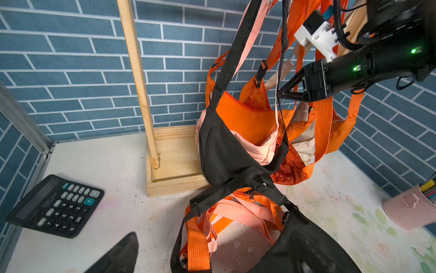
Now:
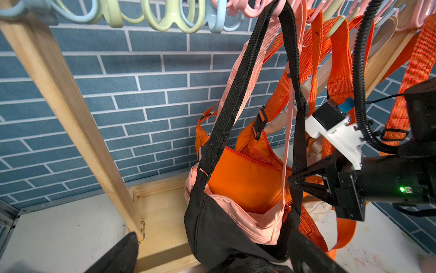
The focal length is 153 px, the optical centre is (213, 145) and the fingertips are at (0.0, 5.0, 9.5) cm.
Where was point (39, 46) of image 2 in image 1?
out of view
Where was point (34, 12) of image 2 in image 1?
out of view
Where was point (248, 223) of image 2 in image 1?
[250, 144]
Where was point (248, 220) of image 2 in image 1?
[249, 143]
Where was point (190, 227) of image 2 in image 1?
[203, 140]
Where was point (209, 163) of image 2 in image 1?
[221, 85]
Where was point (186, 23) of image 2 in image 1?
out of view
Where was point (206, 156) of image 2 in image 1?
[219, 79]
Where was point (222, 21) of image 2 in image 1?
out of view
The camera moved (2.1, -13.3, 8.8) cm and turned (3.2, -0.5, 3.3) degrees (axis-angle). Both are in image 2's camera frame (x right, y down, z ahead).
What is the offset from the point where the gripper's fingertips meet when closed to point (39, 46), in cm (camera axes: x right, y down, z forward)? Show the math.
In image 1: out of view, so can't triangulate
Depth by eye ≈ 14.2 cm
Right of the camera ≈ -16.1 cm
Down from the camera ≈ -8.7 cm
Offset = (right, down, depth) - fingertips = (-16.1, -8.7, 14.2) - (0.0, 5.0, 9.5) = (-16.1, -13.7, 4.7) cm
Between the fingers? no
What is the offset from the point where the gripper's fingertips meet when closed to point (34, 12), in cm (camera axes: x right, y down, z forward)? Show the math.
In image 1: out of view, so can't triangulate
Depth by eye ≈ 12.6 cm
Right of the camera ≈ -14.6 cm
Down from the camera ≈ -10.3 cm
Offset = (right, down, depth) - fingertips = (-14.6, -10.3, 12.6) - (0.0, 5.0, 9.5) = (-14.6, -15.3, 3.1) cm
Between the fingers? no
